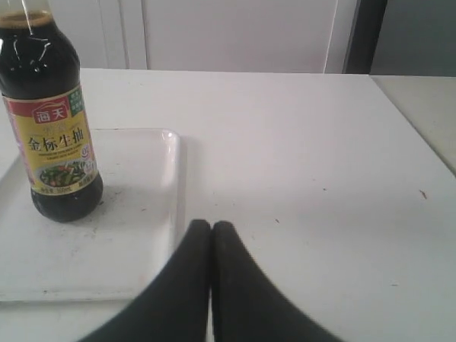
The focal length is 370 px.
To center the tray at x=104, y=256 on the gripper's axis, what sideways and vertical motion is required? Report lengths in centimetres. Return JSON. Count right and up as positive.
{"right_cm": -9.3, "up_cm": -13.5}
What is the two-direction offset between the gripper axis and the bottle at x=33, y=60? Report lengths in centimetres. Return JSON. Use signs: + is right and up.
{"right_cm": -13.1, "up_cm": 3.5}
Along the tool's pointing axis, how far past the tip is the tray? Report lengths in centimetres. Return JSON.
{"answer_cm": 18.1}
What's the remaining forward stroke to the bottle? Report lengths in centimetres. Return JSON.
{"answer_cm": 19.1}
